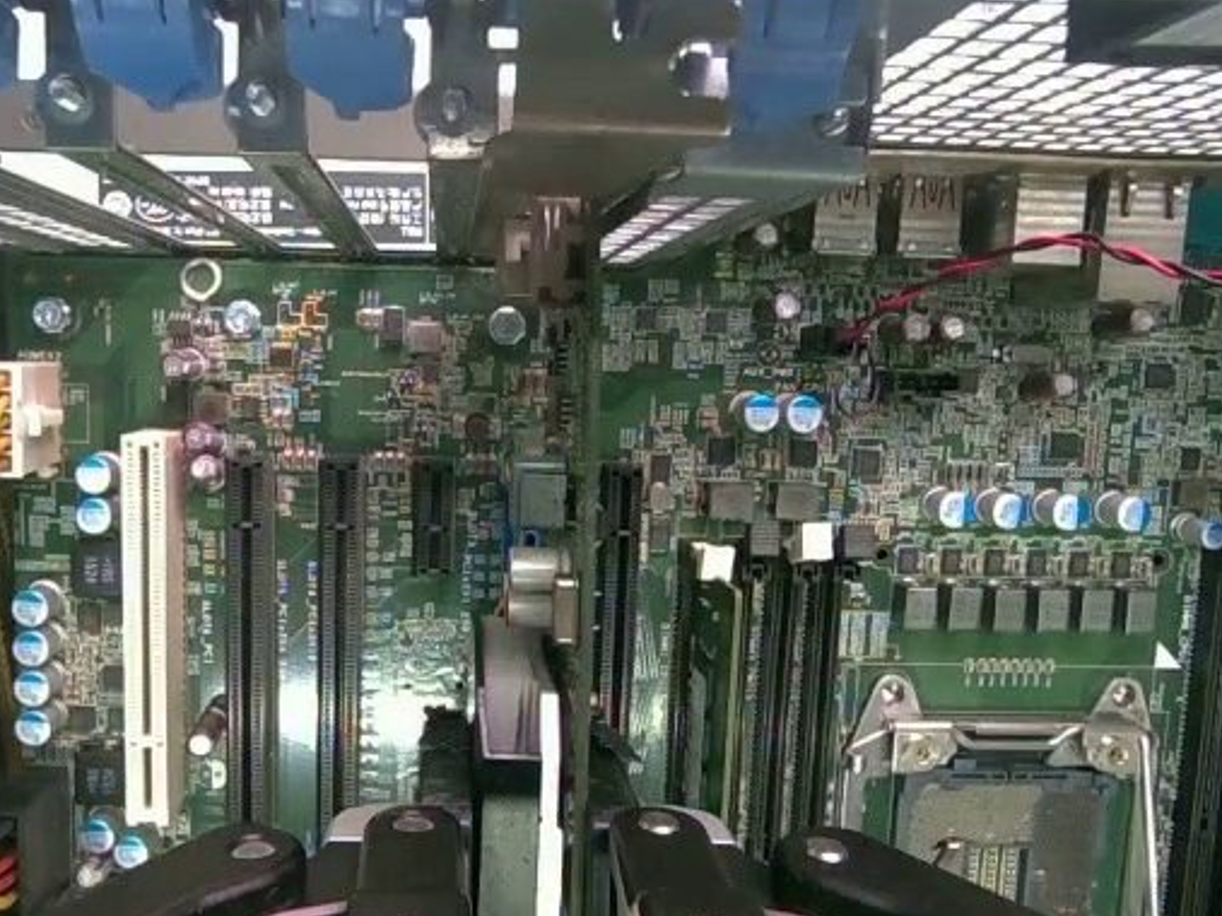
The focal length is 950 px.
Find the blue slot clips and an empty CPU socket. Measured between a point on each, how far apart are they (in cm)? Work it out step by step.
Blue slot clips: pixel (136, 20), depth ≈ 8.6 cm
Empty CPU socket: pixel (982, 758), depth ≈ 22.2 cm
Gap across the image ≈ 18.8 cm
Depth gap = 22.2 − 8.6 = 13.6 cm
Total distance = √(gap across the image² + depth gap²) = √(18.8² + 13.6²) = 23.2 cm
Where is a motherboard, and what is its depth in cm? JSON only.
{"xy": [353, 345], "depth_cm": 21.1}
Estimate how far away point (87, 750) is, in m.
0.215
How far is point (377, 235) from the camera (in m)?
0.186
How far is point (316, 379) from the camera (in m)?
0.211
